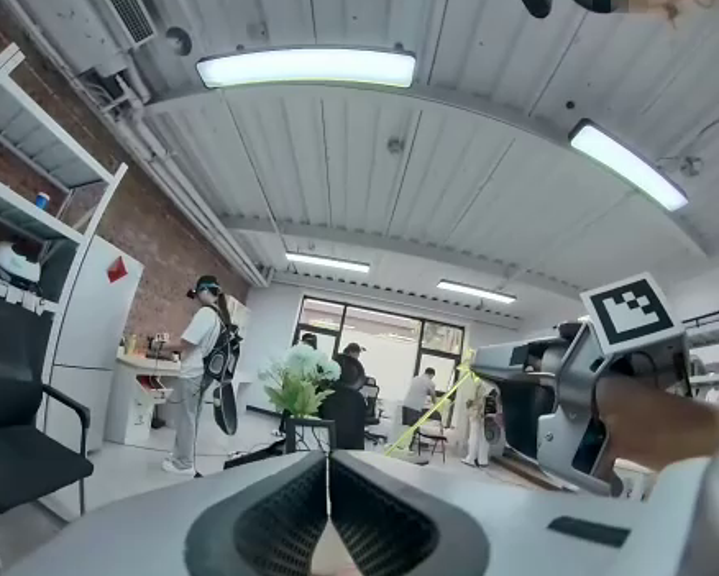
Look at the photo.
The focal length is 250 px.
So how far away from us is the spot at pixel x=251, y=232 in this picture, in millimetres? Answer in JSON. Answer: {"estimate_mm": 3256}
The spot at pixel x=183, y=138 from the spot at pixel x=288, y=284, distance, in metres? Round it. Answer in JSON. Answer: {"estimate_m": 3.06}
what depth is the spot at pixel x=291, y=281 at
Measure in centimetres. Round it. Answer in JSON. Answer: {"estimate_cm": 465}
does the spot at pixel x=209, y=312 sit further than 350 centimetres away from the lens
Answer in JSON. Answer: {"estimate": false}
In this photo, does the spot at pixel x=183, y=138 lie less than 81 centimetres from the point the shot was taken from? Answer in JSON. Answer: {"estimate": false}
